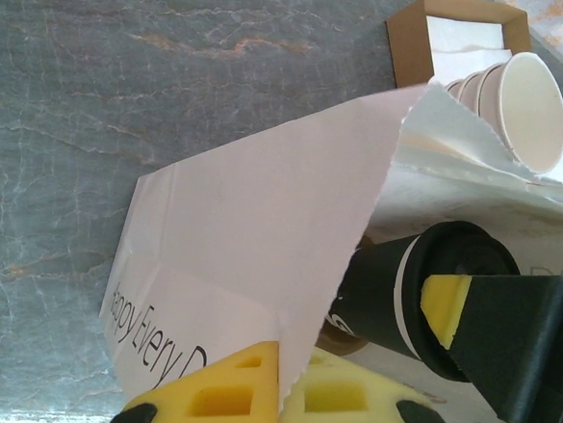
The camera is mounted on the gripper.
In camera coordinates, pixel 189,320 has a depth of 13.4 centimeters.
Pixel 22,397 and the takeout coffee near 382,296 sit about 25.3 centimeters from each other.
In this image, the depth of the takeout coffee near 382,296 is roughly 21.0 centimeters.
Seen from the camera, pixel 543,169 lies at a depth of 27.8 centimeters.
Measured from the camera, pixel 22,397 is 25.6 centimeters away.
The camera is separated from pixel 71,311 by 27.4 centimeters.
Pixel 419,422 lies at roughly 5.6 centimeters from the camera.
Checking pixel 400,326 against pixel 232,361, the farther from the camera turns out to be pixel 400,326.
